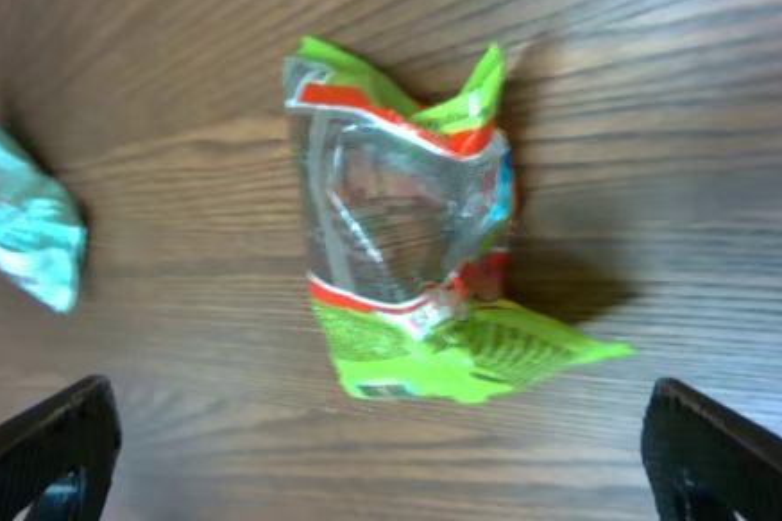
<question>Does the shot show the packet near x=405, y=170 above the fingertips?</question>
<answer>Yes</answer>
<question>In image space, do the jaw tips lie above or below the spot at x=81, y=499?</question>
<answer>Above</answer>
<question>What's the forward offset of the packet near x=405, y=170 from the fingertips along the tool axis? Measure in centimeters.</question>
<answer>Approximately 9.3 centimeters</answer>
